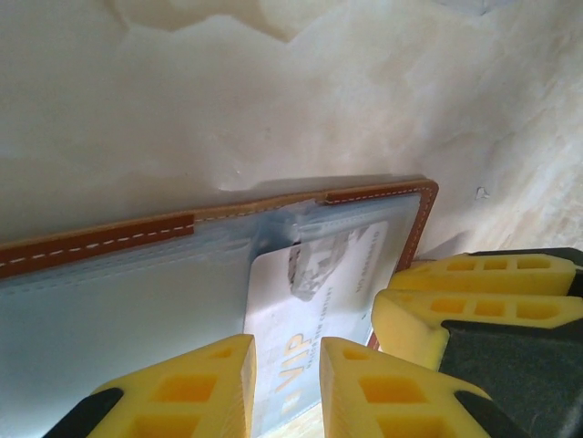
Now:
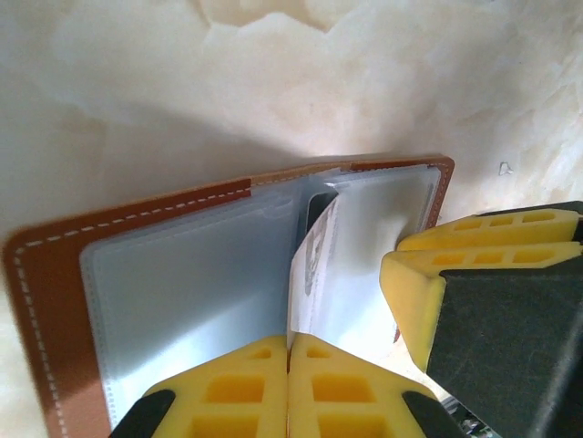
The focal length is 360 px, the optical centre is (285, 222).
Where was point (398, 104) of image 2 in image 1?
[372, 128]
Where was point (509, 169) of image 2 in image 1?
[486, 193]
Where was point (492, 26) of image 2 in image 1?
[478, 42]
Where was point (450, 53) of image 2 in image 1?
[432, 71]
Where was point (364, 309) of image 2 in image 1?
hidden
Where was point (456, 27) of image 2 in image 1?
[440, 43]
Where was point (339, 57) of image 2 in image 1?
[302, 73]
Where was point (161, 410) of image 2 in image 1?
on the gripper
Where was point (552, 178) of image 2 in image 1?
[526, 200]
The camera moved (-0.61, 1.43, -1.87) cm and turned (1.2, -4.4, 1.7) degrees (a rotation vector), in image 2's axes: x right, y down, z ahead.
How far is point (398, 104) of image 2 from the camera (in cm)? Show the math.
Same point in image 1: (372, 128)
Lens distortion: small
Without the rotation = (372, 128) rotated by (-1.2, 4.4, -1.7) degrees = (399, 131)
Disparity in y = 131 - 104 = 27 px
Pixels from centre = 131 - 222 = -91 px
Depth = (focal length × move down - pixels from centre × move ahead) / disparity = (360 × 1.43 - (-91) × (-1.87)) / 27 = (514.8 - 170.17) / 27 = 344.63 / 27 = 12.8 cm
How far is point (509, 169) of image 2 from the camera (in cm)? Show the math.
Same point in image 1: (486, 193)
Lens distortion: small
Without the rotation = (486, 193) rotated by (-1.2, 4.4, -1.7) degrees = (523, 193)
Disparity in y = 193 - 169 = 24 px
Pixels from centre = 193 - 222 = -29 px
Depth = (focal length × move down - pixels from centre × move ahead) / disparity = (360 × 1.43 - (-29) × (-1.87)) / 24 = (514.8 - 54.23) / 24 = 460.57 / 24 = 19.2 cm
